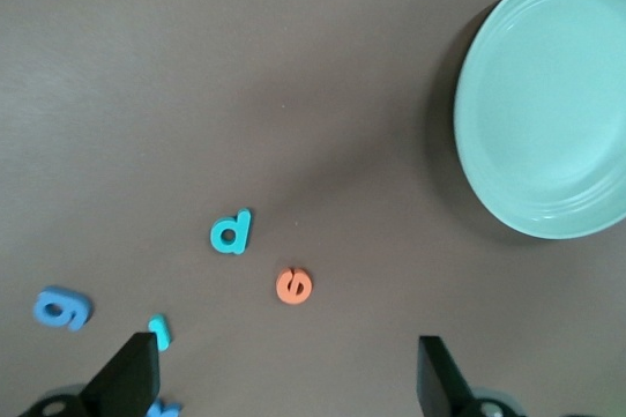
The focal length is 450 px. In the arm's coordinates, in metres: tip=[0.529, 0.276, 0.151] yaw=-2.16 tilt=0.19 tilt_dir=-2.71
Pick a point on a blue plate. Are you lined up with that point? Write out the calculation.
Blue plate: pixel (571, 99)
Where the gripper would land: (267, 220)
Gap right in the image ≈ 0.230 m
Gap up in the image ≈ 0.082 m
Image right, in the arm's axes = (cos(yaw), sin(yaw)) = (cos(-2.16), sin(-2.16)) = (-0.556, -0.831)
Image up, in the arm's axes = (-sin(yaw), cos(yaw)) = (0.831, -0.556)
Move = gap right × image right + gap up × image up = 0.230 × (-0.556, -0.831) + 0.082 × (0.831, -0.556) = (-0.060, -0.237) m
Goal = tip + move = (0.529, 0.276) + (-0.060, -0.237) = (0.469, 0.039) m
Length of the move = √((-0.060)² + (-0.237)²) = 0.244 m
Lined up (within 0.02 m)? 0.244 ≥ 0.02, so no
